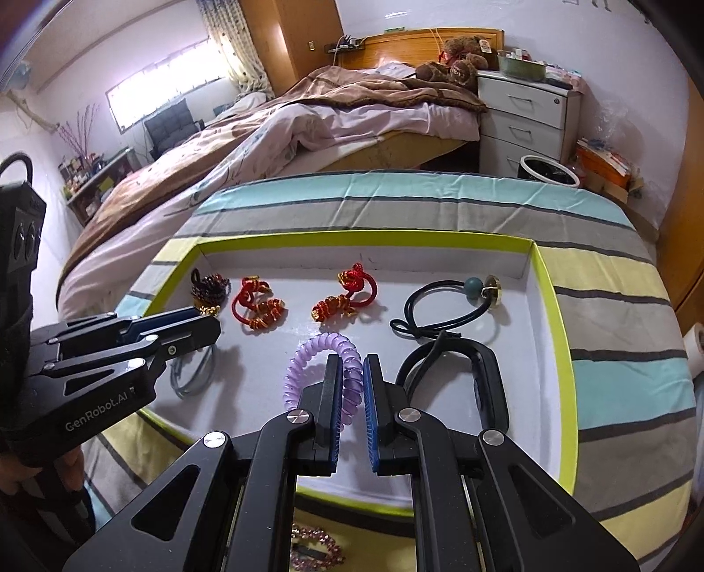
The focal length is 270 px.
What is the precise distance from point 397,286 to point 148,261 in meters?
0.60

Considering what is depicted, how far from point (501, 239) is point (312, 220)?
0.571ft

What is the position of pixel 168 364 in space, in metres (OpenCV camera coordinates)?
(-0.144, 0.055, 0.175)

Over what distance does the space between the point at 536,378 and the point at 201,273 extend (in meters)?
0.28

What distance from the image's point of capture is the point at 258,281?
0.635ft

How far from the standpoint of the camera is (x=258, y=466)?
0.05m

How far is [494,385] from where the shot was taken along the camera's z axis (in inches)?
4.27

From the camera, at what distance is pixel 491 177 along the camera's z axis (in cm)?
24.6

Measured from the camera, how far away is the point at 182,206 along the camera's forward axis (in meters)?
0.51

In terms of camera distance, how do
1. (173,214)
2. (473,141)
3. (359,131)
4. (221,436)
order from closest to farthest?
(221,436)
(173,214)
(359,131)
(473,141)

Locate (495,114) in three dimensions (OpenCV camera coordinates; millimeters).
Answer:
(602, -747, 813)

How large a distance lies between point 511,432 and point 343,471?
87 mm

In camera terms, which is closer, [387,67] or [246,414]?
[246,414]

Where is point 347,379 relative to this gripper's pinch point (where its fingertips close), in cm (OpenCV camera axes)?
(-0.2, 0.1, -1.3)

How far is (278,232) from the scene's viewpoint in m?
0.26

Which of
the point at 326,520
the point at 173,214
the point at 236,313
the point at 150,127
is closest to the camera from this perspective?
the point at 326,520

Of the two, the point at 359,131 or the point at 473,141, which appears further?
the point at 473,141

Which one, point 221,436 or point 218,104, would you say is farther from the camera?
point 218,104

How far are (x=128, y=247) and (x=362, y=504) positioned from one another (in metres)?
0.68

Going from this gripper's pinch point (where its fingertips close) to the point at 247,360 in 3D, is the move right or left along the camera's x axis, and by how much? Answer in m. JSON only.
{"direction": "left", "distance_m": 0.068}

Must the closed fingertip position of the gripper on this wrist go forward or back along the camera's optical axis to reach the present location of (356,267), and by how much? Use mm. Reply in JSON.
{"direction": "forward", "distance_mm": 34}

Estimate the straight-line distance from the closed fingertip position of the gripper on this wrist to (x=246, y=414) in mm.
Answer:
72

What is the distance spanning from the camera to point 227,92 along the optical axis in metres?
1.93

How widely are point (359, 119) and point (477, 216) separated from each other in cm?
71.9

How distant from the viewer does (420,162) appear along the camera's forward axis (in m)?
0.90

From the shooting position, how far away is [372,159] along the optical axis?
77.7 centimetres

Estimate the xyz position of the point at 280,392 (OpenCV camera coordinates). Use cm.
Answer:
(-4.1, 5.7, 14.7)
